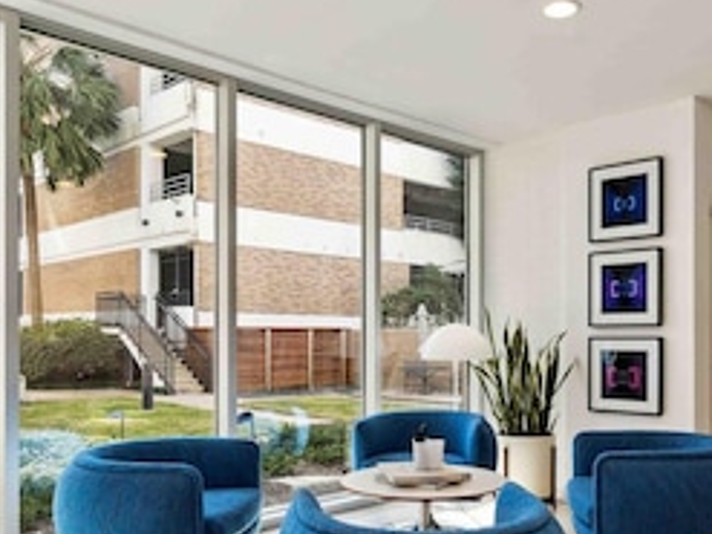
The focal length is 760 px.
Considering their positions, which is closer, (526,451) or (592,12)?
(592,12)

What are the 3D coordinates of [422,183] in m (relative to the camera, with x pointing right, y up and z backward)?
(0.55, 0.63, -6.18)

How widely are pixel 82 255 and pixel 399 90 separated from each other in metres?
2.32

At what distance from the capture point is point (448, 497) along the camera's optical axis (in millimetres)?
2961

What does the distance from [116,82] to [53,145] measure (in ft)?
1.80

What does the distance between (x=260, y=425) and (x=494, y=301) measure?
2473mm

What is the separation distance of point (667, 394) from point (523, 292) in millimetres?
1480

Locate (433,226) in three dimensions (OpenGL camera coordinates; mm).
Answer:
(654, 295, -6230)

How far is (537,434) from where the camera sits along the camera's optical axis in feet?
18.2

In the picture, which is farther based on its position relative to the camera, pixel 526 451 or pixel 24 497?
pixel 526 451

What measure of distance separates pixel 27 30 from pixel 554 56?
2.84 metres

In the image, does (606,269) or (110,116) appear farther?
(606,269)

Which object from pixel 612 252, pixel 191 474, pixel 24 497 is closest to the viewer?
pixel 191 474

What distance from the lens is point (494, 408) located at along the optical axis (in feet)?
19.5

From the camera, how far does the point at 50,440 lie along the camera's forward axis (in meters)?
3.90

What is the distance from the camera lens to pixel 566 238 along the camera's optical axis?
232 inches

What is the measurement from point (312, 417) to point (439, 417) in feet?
3.43

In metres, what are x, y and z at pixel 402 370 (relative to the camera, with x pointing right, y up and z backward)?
(0.37, -0.81, -5.72)

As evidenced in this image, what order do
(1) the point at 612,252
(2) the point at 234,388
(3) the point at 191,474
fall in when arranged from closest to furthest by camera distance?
1. (3) the point at 191,474
2. (2) the point at 234,388
3. (1) the point at 612,252

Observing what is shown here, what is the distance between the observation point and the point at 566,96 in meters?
5.26

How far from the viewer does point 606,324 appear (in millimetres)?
5517

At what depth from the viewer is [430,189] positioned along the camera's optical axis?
20.5 ft

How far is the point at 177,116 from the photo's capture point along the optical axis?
4.63 meters
